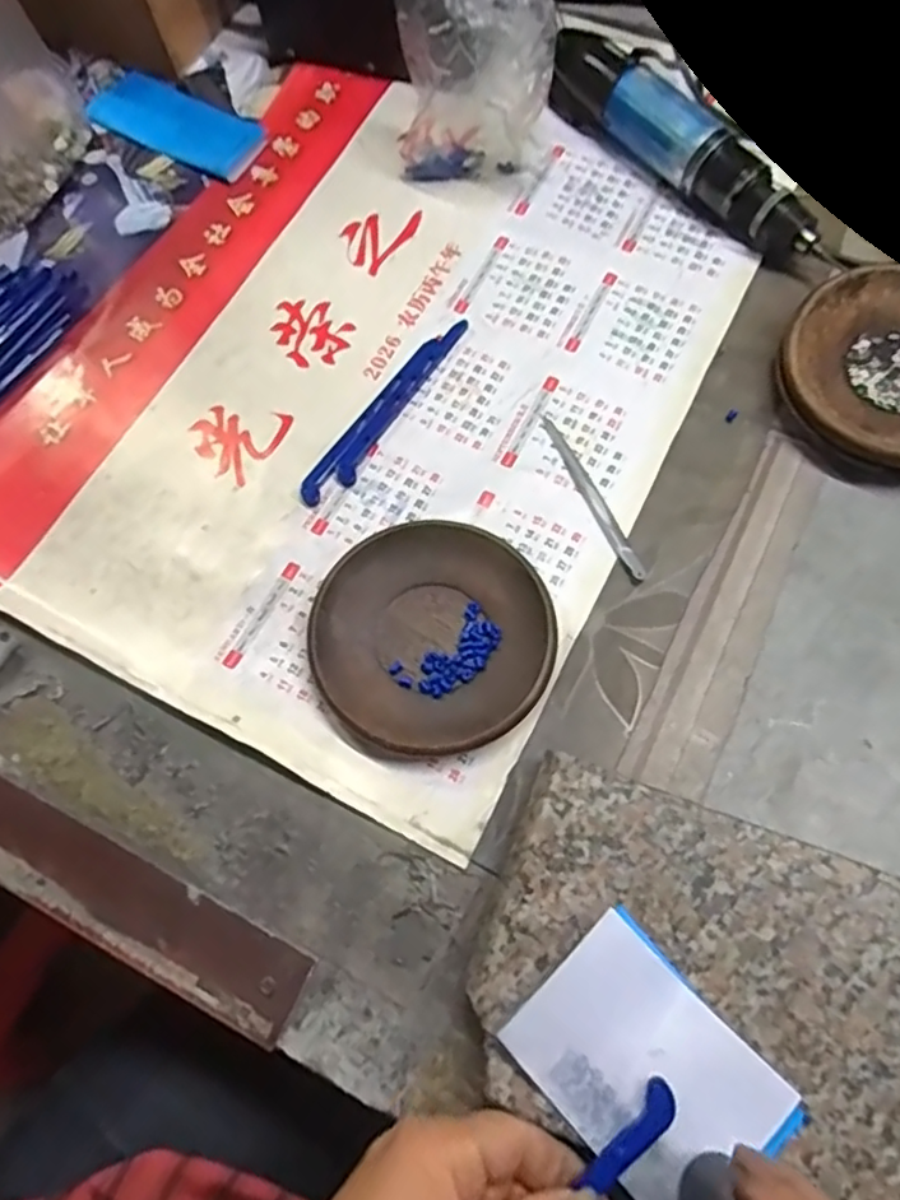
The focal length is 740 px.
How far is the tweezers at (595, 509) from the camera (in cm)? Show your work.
Edges: (543, 414), (641, 582)
True size parallel to the image plane ≈ 10.2 cm
Size in pixels = sqrt((641 - 543)^2 + (582 - 414)^2) = 194 px
Depth = focal length * true size / size in pixels = 740 * 10.2 / 194 = 38.9 cm
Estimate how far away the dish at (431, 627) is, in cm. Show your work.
Edges: (306, 641), (557, 641)
True size parallel to the image plane ≈ 12.1 cm
Size in pixels = 557 - 306 = 251 px
Depth = focal length * true size / size in pixels = 740 * 12.1 / 251 = 35.7 cm
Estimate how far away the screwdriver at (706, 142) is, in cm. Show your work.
Edges: (553, 57), (836, 261)
True size parallel to the image plane ≈ 20.9 cm
Size in pixels = sqrt((836 - 553)^2 + (261 - 57)^2) = 349 px
Depth = focal length * true size / size in pixels = 740 * 20.9 / 349 = 44.3 cm
